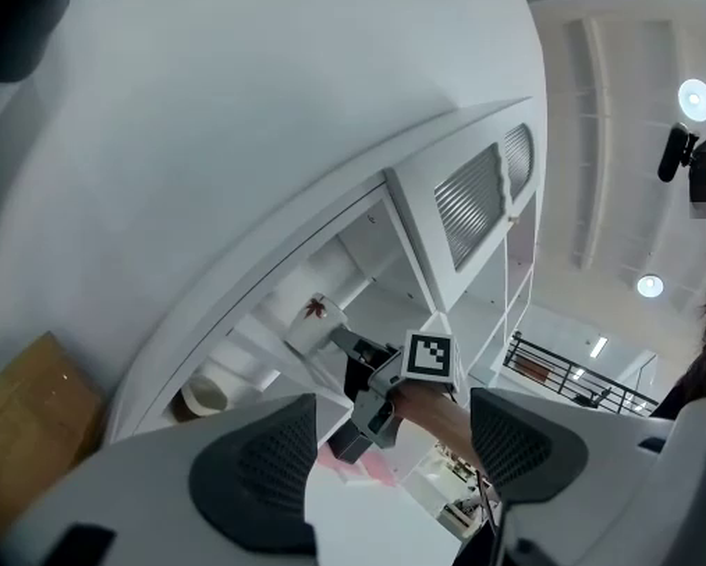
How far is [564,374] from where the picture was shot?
2.79 m

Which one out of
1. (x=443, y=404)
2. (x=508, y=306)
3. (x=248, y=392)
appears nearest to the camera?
(x=443, y=404)

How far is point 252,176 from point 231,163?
0.146 ft

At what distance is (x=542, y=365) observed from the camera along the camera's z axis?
10.143ft

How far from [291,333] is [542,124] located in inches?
83.79

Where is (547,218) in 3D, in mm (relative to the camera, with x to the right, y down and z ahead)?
(4352, -1576, 3452)

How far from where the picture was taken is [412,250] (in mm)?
324

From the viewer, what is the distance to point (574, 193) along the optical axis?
8.734 ft

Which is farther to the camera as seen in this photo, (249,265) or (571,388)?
(571,388)

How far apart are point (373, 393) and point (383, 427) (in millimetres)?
44

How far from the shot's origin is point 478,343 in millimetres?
682

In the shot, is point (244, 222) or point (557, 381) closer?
point (244, 222)

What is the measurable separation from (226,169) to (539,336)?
7.60 meters

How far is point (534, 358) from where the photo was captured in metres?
3.47

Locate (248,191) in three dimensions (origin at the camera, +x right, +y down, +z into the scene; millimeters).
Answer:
(-191, -163, 357)

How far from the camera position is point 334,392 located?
0.33 metres

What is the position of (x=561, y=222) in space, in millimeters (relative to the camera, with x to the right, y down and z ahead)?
(4572, -1459, 3222)

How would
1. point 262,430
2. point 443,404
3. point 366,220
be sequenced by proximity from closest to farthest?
point 262,430
point 443,404
point 366,220

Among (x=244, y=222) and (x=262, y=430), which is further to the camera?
(x=244, y=222)

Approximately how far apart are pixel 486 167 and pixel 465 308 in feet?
2.01

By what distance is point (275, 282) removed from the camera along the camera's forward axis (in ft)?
0.75

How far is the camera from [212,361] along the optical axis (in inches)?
17.14

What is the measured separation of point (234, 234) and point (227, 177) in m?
0.10
